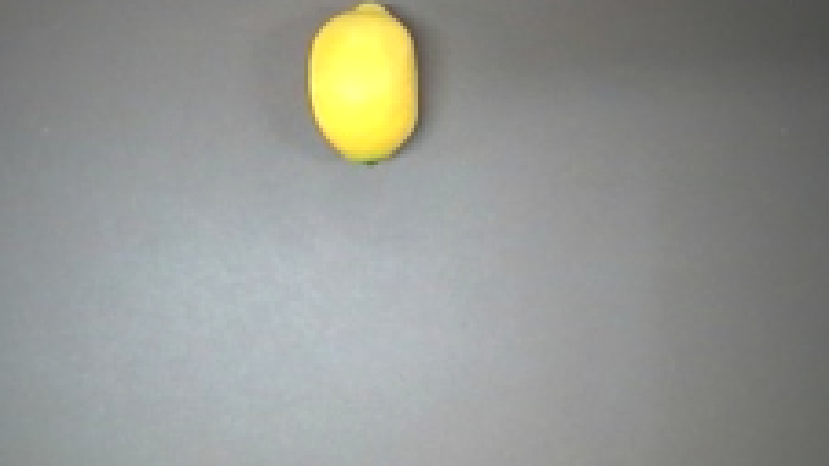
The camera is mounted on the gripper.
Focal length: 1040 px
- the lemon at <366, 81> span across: 6.2 centimetres
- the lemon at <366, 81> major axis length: 8.9 centimetres
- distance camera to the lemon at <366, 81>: 55.3 centimetres
